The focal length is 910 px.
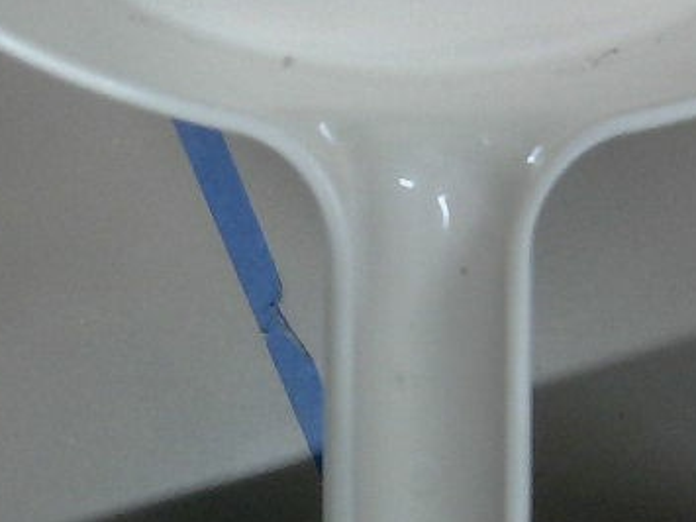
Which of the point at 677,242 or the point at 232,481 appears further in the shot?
the point at 232,481

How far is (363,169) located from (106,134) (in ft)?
0.29

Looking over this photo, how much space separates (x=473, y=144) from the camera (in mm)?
155

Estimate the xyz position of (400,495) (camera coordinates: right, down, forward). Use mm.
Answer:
(8, 37, 140)

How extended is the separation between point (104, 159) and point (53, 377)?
60mm

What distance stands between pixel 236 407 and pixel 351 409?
98 millimetres

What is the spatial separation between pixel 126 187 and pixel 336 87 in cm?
6.3

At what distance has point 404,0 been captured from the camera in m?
0.20

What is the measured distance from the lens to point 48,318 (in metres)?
0.23

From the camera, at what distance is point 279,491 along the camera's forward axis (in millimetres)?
243

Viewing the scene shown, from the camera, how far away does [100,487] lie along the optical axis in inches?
9.61

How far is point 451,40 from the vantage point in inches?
7.67

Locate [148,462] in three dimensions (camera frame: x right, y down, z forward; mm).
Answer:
(-54, 54, 242)

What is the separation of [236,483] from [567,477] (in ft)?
0.29

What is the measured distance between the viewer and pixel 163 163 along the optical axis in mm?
218

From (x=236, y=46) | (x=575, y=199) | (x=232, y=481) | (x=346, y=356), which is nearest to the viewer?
(x=346, y=356)

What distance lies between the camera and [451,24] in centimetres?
19.5

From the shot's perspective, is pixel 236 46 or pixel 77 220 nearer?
pixel 236 46

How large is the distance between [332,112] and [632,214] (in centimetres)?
8.8

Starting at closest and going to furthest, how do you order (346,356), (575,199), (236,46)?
(346,356) < (236,46) < (575,199)

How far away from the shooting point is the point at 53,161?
21.9 cm

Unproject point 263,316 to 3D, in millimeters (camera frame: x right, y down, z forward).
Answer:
(-21, 14, 228)

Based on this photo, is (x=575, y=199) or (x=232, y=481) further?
(x=232, y=481)
